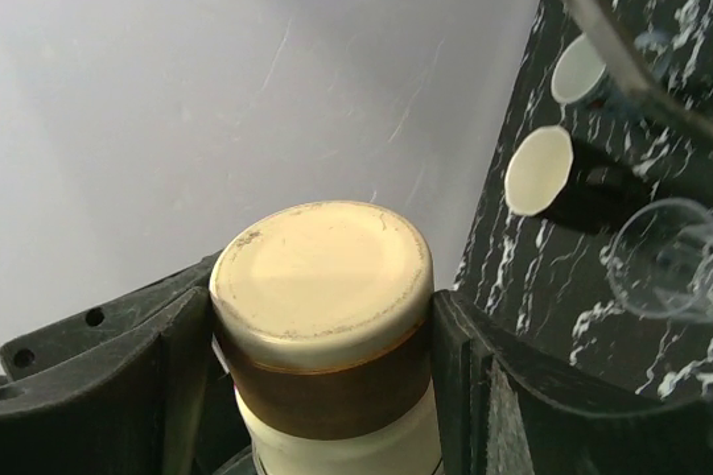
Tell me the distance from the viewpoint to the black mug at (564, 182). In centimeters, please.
~42.8 centimeters

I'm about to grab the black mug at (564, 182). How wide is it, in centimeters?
~7.0 centimeters

